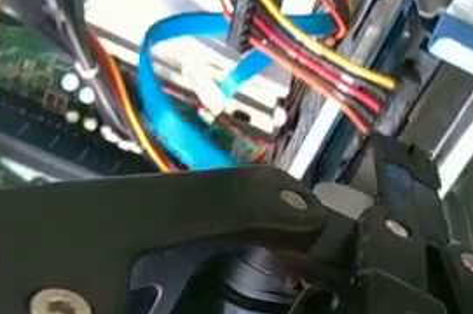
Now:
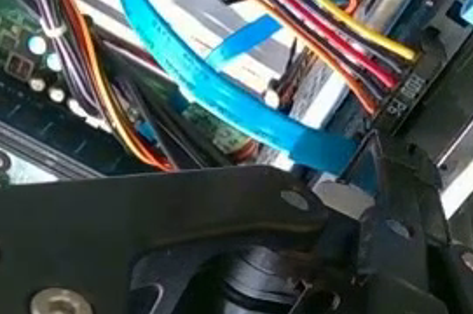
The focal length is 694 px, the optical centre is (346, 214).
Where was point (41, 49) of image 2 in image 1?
[73, 85]
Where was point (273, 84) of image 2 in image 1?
[280, 101]
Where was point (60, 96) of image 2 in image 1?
[93, 125]
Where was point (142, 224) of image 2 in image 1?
on the gripper
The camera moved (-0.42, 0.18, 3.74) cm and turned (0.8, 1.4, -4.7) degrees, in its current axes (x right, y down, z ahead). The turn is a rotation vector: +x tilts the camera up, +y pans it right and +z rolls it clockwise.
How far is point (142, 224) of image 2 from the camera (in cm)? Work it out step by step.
In image 1: it moves with the camera, so can't triangulate
Depth by eye ≈ 9.4 cm
